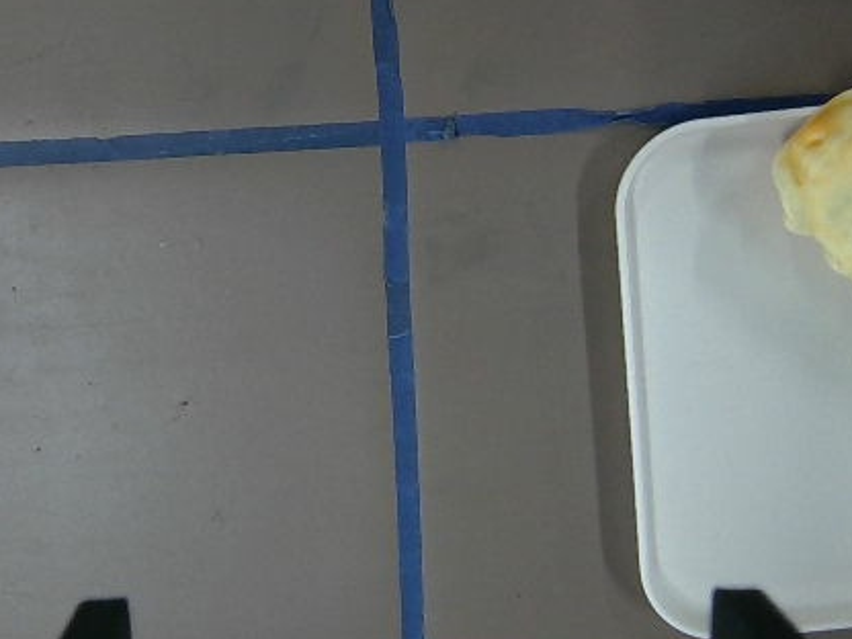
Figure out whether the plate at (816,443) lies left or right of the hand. right
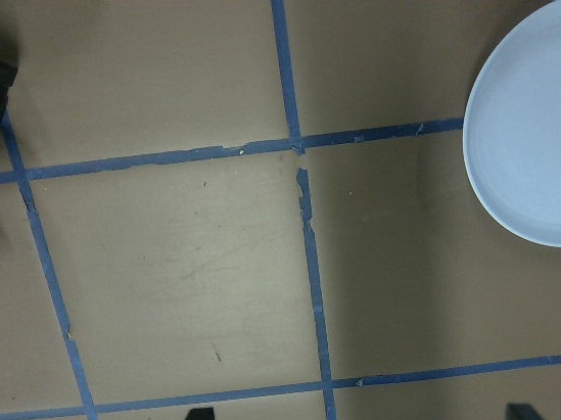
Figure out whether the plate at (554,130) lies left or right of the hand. right
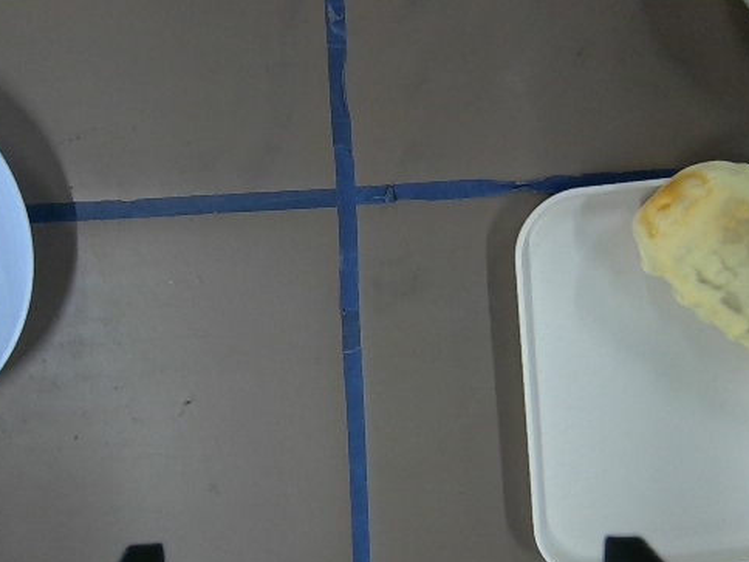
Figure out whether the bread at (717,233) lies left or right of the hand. right
